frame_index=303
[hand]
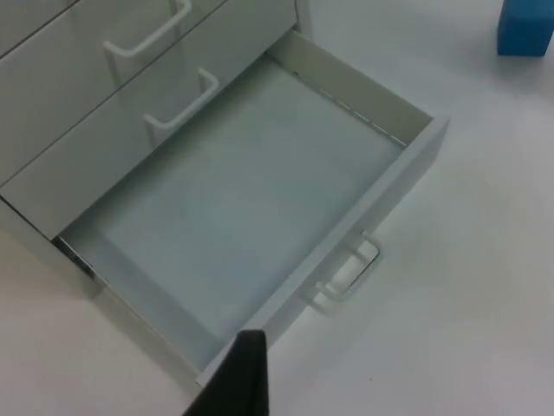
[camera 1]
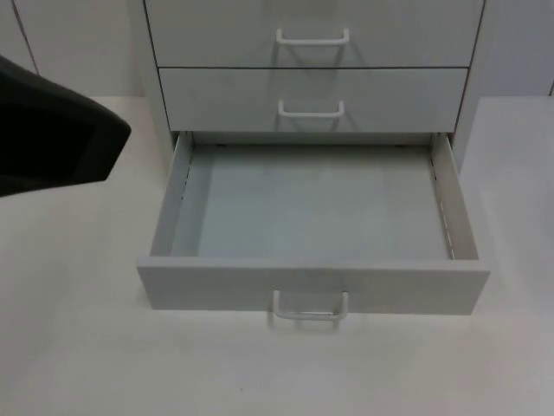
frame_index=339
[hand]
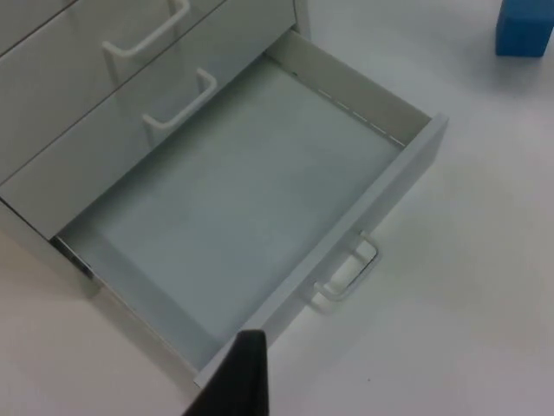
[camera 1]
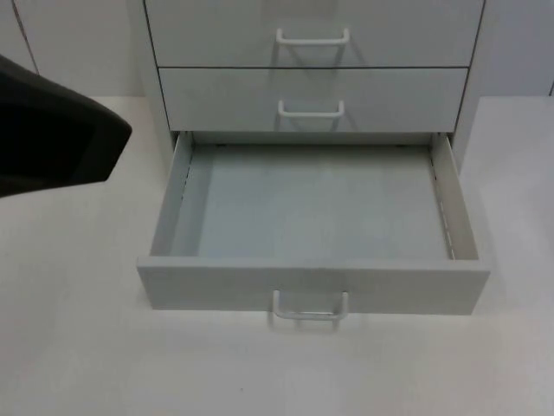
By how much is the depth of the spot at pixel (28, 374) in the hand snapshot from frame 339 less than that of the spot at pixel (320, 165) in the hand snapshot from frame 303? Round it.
7 centimetres

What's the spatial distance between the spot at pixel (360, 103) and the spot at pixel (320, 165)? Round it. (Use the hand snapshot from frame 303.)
8 centimetres

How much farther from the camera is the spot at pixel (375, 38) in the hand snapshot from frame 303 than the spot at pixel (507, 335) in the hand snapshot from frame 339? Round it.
20 centimetres

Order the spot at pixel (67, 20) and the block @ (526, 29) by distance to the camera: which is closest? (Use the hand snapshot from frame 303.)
the spot at pixel (67, 20)

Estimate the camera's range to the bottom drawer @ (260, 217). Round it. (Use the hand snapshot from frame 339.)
54 centimetres

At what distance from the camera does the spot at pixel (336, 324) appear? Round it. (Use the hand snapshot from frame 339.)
47 centimetres

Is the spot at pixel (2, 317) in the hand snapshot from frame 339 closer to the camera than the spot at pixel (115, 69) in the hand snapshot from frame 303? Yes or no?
no

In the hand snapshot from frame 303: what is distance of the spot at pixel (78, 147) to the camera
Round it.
41 centimetres

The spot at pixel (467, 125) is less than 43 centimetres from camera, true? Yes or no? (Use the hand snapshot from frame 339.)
no

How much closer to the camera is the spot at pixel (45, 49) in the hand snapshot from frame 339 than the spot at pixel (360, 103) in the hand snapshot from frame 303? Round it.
21 centimetres

